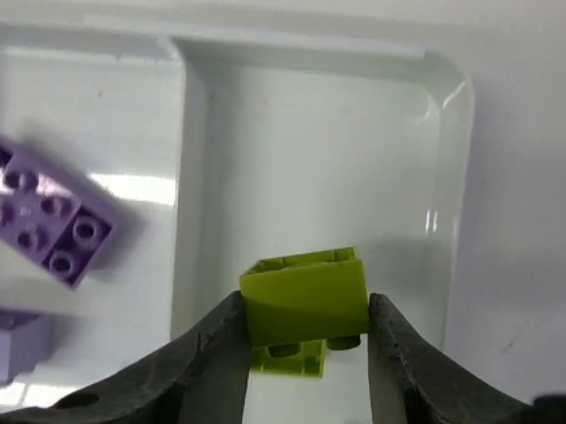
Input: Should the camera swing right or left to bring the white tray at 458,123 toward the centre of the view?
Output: right
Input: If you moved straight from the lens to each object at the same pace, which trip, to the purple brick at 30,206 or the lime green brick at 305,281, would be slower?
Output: the purple brick
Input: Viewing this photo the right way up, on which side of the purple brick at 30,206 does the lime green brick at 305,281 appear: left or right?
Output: right
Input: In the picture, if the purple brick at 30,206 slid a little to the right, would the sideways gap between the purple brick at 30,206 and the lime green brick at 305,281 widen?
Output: no
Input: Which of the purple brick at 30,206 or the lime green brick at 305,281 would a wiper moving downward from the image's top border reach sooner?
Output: the purple brick
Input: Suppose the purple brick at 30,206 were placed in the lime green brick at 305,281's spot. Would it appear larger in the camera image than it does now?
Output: yes
